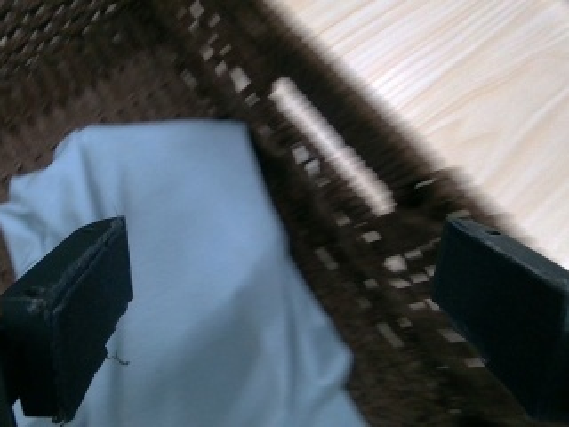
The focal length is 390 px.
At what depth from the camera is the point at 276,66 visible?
7.08 inches

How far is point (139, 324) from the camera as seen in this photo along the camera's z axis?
0.674ft

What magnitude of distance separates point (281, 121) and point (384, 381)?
148 millimetres

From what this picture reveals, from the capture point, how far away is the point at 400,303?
188 millimetres

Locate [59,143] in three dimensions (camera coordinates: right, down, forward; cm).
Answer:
(-14.4, -4.5, 23.4)

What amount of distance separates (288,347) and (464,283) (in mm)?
141

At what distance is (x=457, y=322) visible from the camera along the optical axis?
9.1cm

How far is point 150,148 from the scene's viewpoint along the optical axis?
0.760ft

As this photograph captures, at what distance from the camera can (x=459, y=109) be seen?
10.58 inches

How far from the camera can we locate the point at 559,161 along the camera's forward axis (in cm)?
26.0

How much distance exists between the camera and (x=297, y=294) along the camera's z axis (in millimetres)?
222

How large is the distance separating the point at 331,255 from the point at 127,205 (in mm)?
123

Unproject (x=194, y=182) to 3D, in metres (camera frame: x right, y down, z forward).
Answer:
(-0.054, -0.019, 0.229)

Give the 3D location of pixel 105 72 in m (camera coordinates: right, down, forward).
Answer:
(-0.122, -0.097, 0.253)

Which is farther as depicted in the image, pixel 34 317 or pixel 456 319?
pixel 456 319

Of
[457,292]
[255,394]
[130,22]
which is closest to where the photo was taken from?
[457,292]

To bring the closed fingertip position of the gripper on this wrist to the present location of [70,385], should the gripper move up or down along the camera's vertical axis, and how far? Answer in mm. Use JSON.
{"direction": "down", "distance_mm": 22}

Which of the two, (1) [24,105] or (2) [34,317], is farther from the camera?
(1) [24,105]

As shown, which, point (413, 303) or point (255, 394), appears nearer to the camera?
point (413, 303)

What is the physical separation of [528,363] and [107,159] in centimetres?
22.5

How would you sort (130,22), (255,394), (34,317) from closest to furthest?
(34,317) → (255,394) → (130,22)

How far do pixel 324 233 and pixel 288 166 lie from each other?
42 mm

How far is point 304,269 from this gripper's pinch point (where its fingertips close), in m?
0.118

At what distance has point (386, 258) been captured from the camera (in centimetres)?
17.9

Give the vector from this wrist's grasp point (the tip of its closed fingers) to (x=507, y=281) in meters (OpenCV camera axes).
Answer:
(0.044, 0.006, -0.036)

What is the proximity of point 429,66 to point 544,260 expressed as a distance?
23.5cm

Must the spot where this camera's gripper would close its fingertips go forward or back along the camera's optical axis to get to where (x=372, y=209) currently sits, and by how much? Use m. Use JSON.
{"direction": "forward", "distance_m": 0.054}
